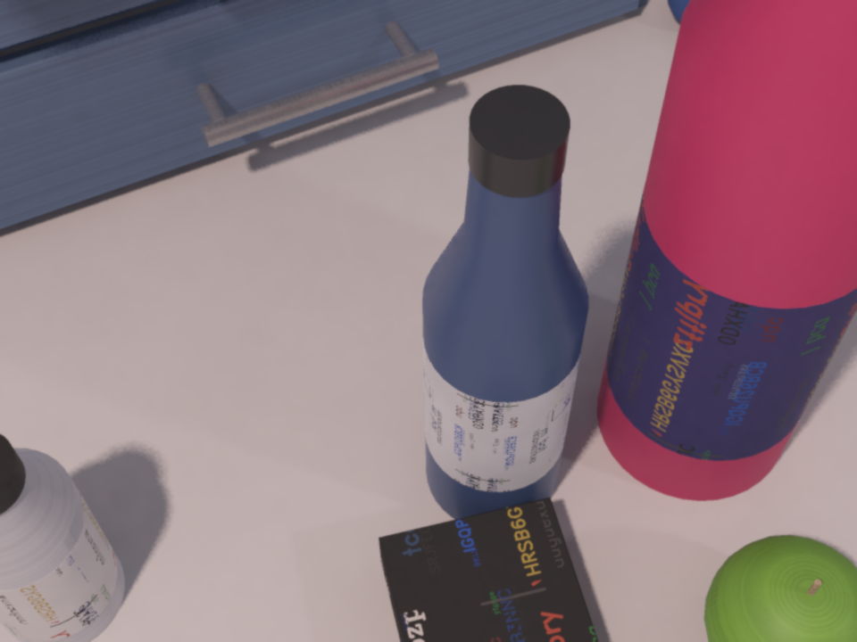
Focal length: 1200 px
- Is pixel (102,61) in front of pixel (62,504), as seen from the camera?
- Nope.
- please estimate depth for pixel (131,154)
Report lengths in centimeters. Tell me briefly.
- Pixel (131,154) sits about 61.1 cm away.
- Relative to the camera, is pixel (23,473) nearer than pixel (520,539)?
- Yep.
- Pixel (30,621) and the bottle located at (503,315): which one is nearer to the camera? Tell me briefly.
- That's the bottle located at (503,315).
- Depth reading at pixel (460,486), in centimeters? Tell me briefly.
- I'd estimate 50.3 cm.
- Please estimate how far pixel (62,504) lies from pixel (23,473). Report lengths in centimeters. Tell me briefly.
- About 2.3 cm.
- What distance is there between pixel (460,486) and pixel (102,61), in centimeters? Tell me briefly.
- 25.7 cm or so.
